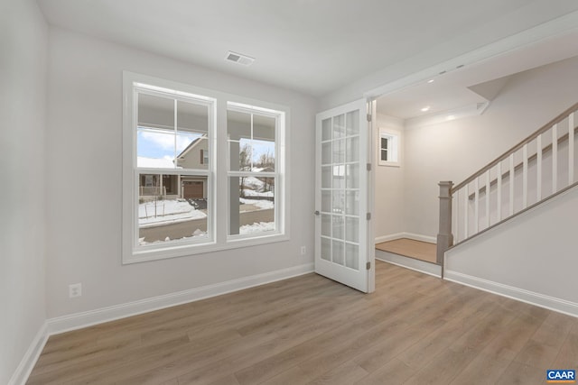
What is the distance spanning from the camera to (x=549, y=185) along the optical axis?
354cm

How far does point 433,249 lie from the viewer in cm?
447

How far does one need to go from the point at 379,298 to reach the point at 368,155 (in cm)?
172

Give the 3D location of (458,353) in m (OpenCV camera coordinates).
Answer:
(1.32, 1.26, 1.93)

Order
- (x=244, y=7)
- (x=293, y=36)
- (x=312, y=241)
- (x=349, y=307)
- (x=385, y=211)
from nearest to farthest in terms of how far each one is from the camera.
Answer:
(x=244, y=7) < (x=293, y=36) < (x=349, y=307) < (x=312, y=241) < (x=385, y=211)

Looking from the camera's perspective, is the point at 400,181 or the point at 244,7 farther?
the point at 400,181

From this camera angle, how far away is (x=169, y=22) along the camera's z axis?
6.95 ft

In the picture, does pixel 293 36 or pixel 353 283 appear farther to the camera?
pixel 353 283

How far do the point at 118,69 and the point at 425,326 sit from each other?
3.84 m

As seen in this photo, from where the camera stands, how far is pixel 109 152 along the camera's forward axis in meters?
2.39

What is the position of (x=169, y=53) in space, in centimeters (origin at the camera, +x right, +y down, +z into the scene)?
(-126, -146, 259)

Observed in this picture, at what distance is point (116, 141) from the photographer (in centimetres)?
242

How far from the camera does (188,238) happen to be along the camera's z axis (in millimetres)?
2941

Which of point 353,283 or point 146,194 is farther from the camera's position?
point 353,283

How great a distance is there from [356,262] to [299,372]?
5.67 feet

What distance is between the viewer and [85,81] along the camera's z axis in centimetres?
228

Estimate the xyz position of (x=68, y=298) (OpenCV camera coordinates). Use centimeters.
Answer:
(-200, 97, 224)

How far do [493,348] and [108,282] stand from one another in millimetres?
3436

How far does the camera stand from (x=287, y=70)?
297 cm

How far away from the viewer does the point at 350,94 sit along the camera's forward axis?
3.32 metres

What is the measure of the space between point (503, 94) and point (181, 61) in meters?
4.95

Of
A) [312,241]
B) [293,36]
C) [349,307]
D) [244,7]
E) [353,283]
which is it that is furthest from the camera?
[312,241]

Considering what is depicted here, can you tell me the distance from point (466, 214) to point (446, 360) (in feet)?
7.82
